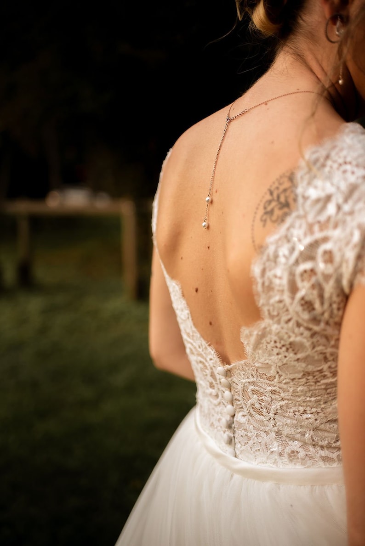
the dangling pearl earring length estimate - 0.072 m
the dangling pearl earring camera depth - 0.779 m
